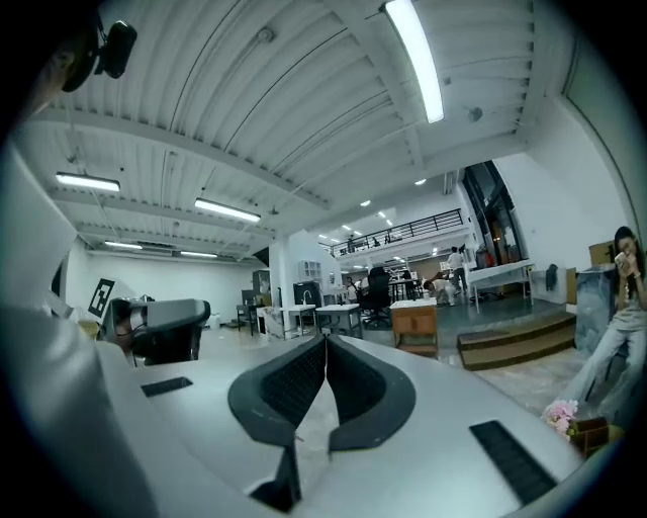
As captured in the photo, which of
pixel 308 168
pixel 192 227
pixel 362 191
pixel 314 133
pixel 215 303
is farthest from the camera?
pixel 215 303

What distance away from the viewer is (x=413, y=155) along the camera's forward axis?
167.9 centimetres

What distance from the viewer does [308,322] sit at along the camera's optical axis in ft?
11.50

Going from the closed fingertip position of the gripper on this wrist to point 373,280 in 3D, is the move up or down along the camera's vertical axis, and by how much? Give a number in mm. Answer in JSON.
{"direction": "down", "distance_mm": 394}

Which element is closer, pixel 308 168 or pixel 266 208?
pixel 308 168

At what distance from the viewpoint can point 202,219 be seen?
2692 millimetres

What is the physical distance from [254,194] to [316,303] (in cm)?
269.6

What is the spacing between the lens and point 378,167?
213.5 cm

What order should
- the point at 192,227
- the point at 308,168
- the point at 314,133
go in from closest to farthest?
the point at 314,133, the point at 308,168, the point at 192,227

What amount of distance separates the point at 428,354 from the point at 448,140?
9.833 feet

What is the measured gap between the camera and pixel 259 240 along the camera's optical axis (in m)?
4.52

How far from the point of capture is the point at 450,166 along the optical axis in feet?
5.69

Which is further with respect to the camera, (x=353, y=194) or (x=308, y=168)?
(x=353, y=194)

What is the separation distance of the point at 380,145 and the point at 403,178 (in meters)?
0.79

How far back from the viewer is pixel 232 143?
4.518 feet

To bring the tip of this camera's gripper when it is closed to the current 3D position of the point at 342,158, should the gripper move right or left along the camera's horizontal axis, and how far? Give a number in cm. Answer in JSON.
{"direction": "right", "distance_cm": 22.0}

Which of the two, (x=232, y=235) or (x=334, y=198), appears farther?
(x=232, y=235)

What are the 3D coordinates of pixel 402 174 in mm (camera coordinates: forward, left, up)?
(2157, -1231, 1377)

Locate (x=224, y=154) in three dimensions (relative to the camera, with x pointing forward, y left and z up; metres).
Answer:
(1.465, 1.263, 1.298)

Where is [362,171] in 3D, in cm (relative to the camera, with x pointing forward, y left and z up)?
(222.5, -56.6, 140.5)

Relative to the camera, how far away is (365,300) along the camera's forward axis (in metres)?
2.97

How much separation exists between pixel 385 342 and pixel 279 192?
311.0 centimetres

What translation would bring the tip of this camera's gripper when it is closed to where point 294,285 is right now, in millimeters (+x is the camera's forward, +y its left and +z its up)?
(3702, 816, -625)

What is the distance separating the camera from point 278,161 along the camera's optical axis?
1.83 metres

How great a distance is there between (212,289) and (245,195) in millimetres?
4135

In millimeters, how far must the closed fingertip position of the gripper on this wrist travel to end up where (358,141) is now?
2226

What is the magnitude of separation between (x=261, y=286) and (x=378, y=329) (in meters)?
3.94
